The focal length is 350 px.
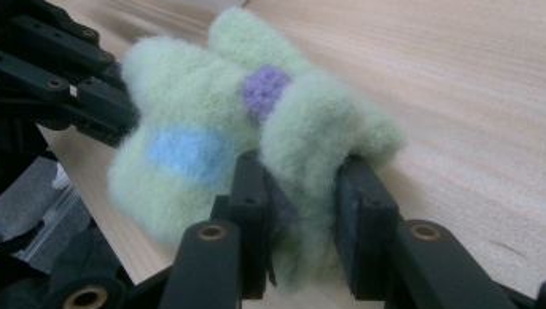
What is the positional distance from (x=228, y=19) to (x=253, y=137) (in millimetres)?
39

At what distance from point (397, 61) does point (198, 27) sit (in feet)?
0.453

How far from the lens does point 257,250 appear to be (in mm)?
72

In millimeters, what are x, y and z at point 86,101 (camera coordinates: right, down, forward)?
(-75, -21, 137)

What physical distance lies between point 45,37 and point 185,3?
0.110 meters

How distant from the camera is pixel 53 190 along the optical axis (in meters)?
1.433

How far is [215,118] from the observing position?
0.095m

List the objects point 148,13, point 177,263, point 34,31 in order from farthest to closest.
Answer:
1. point 148,13
2. point 34,31
3. point 177,263

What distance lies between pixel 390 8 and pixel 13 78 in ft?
0.522

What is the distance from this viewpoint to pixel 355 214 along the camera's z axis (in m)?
0.074

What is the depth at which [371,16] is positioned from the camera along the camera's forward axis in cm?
16.1

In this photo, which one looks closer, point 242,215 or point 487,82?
point 242,215

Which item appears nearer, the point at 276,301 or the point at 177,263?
the point at 177,263

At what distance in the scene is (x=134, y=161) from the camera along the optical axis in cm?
11.2

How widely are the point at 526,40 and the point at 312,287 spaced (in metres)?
0.113

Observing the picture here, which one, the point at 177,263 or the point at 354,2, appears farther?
the point at 354,2

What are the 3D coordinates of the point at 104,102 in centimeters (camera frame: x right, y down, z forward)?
(-6.6, -2.0, 13.4)

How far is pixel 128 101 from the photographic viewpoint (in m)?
0.136

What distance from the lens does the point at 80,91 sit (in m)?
0.134

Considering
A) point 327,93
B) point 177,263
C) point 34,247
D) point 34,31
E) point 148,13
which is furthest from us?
point 34,247

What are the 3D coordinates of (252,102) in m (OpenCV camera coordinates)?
(-0.006, -0.014, 0.092)

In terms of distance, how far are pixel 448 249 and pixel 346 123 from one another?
0.038 m

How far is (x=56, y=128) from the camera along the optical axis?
0.150 meters
